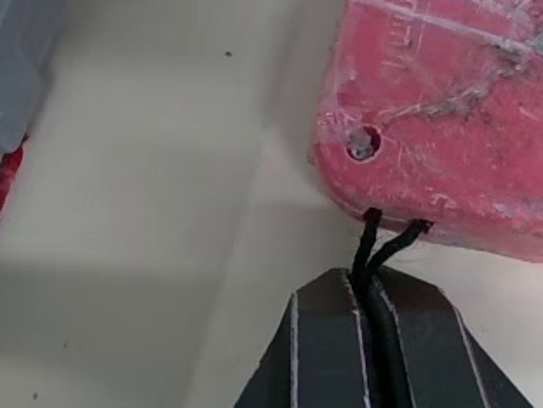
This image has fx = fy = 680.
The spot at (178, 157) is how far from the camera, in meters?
0.110 meters
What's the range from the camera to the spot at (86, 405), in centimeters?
10.2 centimeters
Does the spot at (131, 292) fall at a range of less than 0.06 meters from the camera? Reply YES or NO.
NO
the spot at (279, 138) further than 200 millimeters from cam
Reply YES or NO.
NO
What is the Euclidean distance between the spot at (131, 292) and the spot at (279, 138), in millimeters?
34 millimeters
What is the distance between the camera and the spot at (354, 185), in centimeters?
9.0 centimeters
